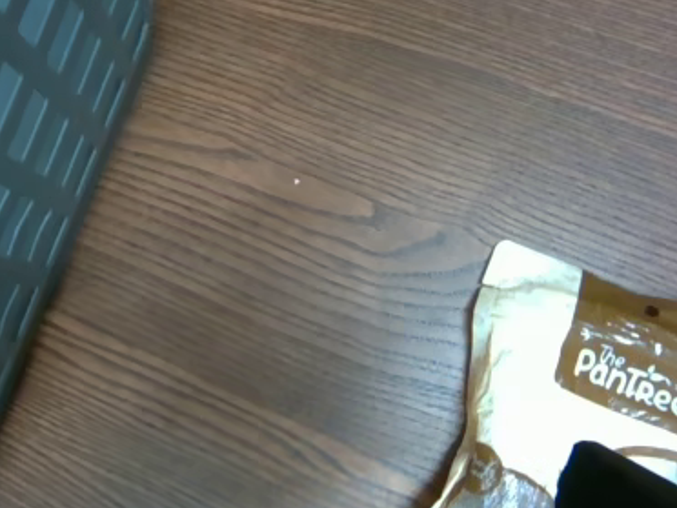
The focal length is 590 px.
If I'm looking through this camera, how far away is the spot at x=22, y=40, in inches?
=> It's about 7.4 inches away.
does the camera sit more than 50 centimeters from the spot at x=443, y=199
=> no
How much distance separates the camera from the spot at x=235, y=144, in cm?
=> Maybe 32.8 centimeters.
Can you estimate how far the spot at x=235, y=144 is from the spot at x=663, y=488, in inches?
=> About 11.1 inches, straight-line.
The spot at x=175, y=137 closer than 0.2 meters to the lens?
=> no
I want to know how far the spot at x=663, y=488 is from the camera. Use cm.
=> About 8.1 centimeters.
